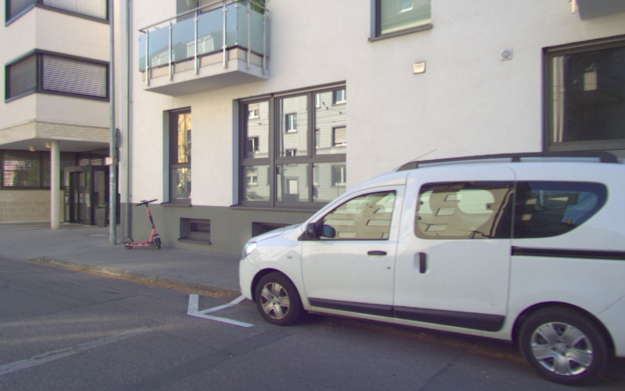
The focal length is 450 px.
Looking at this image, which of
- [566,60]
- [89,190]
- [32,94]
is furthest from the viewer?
[89,190]

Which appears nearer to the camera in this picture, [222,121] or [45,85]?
[222,121]

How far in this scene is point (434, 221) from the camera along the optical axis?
13.9 ft

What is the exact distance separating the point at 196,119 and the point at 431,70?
221 inches

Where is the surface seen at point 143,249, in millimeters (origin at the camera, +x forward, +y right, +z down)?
(9567, -3706, 1147)

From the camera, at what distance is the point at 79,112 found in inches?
642

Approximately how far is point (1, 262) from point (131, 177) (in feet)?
13.3

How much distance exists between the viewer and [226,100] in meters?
9.98

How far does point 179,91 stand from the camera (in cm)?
1083

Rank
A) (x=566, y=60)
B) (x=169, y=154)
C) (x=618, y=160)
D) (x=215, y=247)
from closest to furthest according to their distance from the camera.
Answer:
(x=618, y=160)
(x=566, y=60)
(x=215, y=247)
(x=169, y=154)

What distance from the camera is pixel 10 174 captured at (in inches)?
779

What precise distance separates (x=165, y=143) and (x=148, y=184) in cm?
119

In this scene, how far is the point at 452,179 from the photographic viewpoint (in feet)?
13.9

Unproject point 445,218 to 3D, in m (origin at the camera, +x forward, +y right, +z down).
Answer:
(4.26, 1.22, 0.20)

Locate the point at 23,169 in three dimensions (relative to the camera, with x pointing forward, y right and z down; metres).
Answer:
(20.05, -13.62, -1.19)

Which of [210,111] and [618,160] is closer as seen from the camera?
[618,160]

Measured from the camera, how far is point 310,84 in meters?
9.00

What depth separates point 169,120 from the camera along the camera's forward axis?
11.4m

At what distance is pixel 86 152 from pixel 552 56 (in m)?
21.2

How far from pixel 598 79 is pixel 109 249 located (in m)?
11.3

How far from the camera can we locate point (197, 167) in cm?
1055

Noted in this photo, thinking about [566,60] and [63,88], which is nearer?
[566,60]

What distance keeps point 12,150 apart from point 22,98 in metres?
5.19
